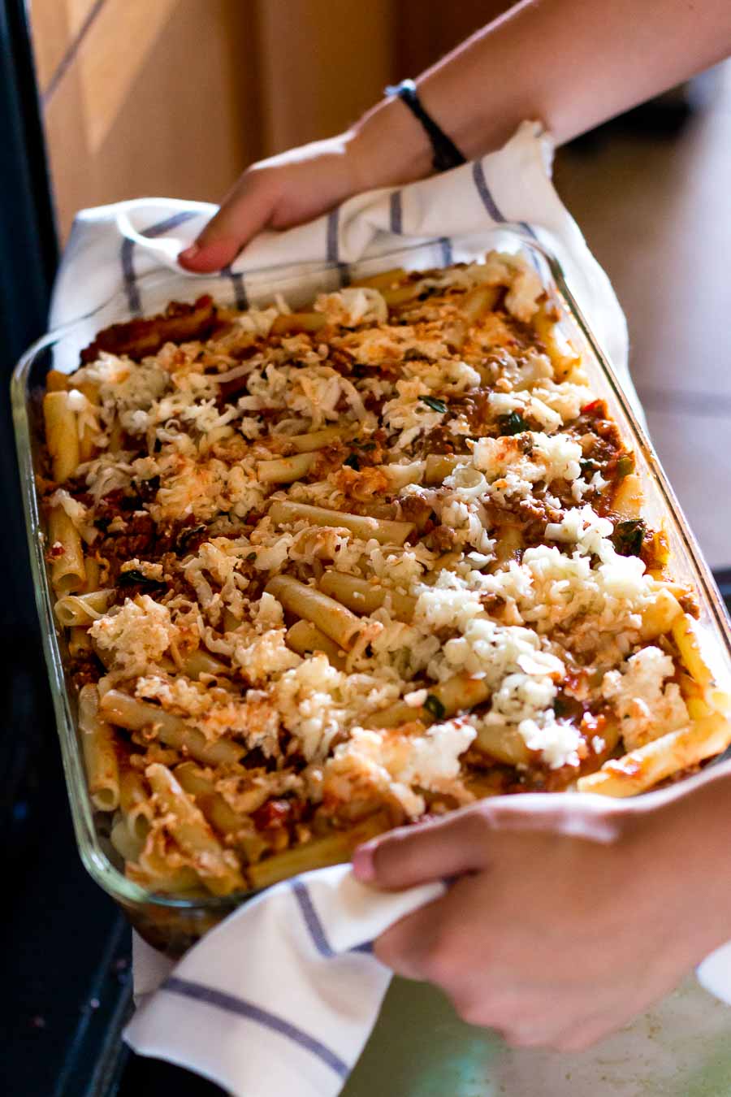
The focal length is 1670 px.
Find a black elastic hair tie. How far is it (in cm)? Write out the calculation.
Position in the image: (430, 127)
Edge pixels: (398, 84), (456, 166)
Size in the image = √((456 - 398)² + (166 - 84)²) = 100 px
True size ≈ 5.3 cm
Depth = focal length · true size / size in the image = 1670 · 5.3 / 100 = 88.5 cm
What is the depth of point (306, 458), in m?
0.75
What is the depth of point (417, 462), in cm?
73.2
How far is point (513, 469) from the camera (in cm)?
71.9
